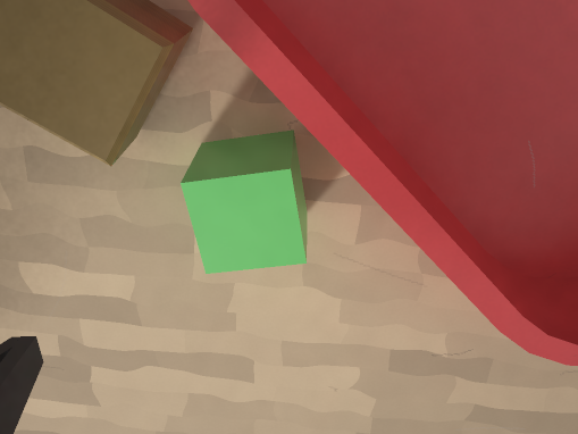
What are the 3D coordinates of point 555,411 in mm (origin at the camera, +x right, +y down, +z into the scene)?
(90, 65, 175)

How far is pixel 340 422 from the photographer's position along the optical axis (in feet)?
0.60

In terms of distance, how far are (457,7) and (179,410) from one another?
0.512ft

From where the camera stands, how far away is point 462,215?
0.14 meters

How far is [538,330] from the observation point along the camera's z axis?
0.394 feet

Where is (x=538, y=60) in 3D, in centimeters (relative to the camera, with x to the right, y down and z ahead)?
(5.7, -3.6, 11.6)

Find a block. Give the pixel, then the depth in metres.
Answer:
[248,202], 0.112 metres

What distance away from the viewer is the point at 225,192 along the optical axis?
11.1 cm

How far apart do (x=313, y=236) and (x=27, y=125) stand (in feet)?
0.27

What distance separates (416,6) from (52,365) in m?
0.16

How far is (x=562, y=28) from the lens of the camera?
112 mm

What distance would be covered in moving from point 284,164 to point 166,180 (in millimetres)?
43

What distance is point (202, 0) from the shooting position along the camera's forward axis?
0.285ft

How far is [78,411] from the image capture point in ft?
0.61

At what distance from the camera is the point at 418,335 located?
161 millimetres
